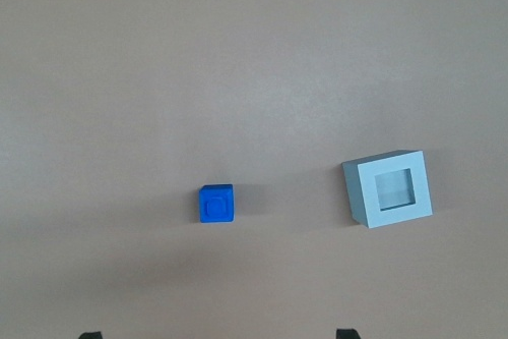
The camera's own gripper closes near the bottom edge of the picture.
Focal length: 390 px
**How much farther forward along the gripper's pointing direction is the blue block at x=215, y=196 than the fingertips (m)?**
Roughly 0.38 meters ahead of the tips.

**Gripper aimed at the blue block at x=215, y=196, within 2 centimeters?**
no

